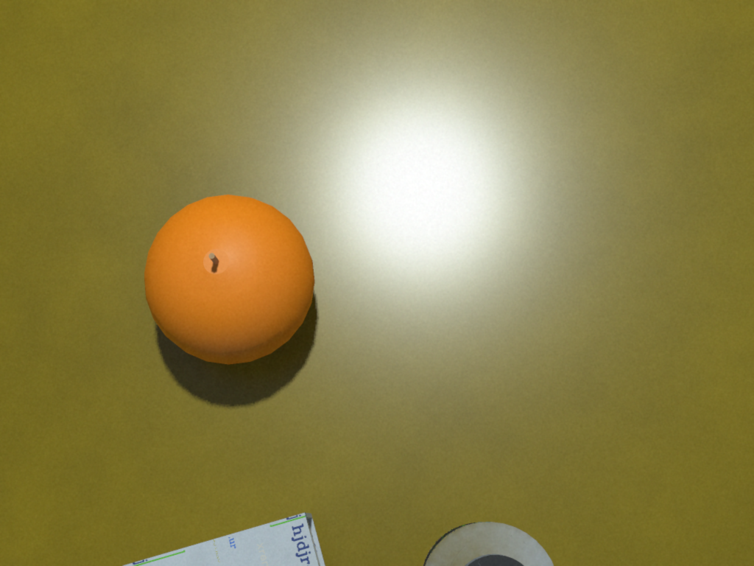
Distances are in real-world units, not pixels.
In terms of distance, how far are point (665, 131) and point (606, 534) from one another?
0.195 m

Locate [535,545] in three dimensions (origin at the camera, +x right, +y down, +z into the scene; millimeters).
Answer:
(60, 99, 425)

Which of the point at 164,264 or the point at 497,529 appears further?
the point at 164,264

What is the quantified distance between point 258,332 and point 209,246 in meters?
0.042

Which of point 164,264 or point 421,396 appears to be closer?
point 164,264

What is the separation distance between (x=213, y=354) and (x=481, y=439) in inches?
5.14

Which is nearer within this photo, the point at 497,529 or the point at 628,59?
the point at 497,529

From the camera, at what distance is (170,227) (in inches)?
19.26

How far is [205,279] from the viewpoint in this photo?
47.3 cm

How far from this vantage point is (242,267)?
0.474m

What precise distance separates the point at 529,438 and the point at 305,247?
0.136m

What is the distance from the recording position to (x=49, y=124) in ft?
1.851

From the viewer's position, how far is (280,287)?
0.480 m

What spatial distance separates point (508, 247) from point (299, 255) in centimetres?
10.9

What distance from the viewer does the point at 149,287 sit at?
488 mm

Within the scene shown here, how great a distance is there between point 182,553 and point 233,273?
0.407ft

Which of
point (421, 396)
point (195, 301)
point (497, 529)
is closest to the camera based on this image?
point (497, 529)

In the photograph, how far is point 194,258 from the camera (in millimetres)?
475

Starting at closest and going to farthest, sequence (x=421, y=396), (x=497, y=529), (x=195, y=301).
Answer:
(x=497, y=529) < (x=195, y=301) < (x=421, y=396)

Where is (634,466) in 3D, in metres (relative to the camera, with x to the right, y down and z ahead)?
(0.118, 0.084, 0.517)

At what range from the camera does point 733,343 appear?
52.7 centimetres

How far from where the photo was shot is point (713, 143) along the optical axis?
21.59 inches

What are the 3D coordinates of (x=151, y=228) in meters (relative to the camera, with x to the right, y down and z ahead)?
(-0.110, -0.027, 0.551)
